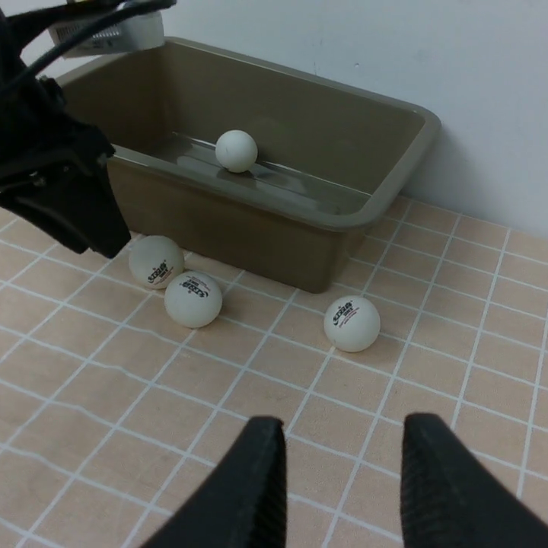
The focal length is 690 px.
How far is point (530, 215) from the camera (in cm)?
65.1
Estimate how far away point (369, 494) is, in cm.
40.6
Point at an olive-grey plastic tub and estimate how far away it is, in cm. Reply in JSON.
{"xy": [276, 219], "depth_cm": 48.7}
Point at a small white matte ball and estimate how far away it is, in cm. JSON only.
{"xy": [154, 253], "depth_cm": 50.3}
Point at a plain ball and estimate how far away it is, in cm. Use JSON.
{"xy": [236, 149], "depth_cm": 64.6}
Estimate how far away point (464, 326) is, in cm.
53.6
